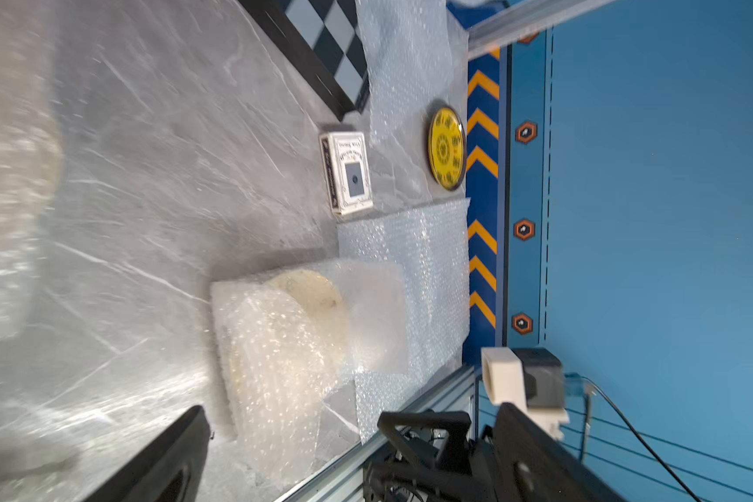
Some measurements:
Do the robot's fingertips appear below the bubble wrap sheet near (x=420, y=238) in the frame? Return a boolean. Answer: True
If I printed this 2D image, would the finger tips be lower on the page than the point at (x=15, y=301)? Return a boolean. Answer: True
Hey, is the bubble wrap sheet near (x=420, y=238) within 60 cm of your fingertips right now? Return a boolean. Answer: True
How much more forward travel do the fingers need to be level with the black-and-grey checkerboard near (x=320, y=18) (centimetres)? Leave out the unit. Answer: 31.8
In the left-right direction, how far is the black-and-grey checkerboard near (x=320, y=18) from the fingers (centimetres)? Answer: 3.4 to the left
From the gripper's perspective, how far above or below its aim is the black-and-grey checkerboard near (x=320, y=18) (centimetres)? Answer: 15.5 up
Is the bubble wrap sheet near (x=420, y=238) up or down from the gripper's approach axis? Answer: down
